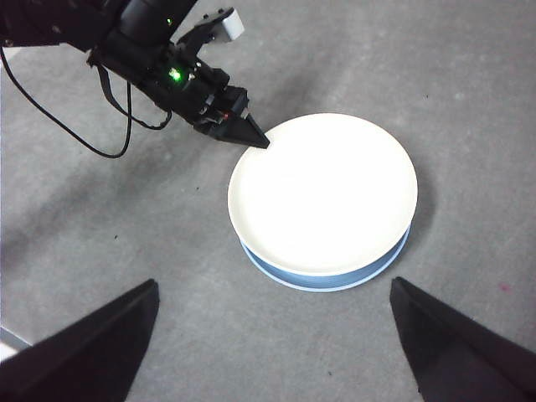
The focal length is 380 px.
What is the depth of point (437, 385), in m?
0.095
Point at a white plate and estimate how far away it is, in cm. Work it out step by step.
Location: (322, 201)
Edges: (228, 194), (416, 194)
Size in pixels = 416 - 228 = 188 px
Real size: about 20.6 cm
Distance from the camera = focal length * real size / size in pixels = 380 * 20.6 / 188 = 41.6 cm
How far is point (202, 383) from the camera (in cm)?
38.1
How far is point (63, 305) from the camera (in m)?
0.454
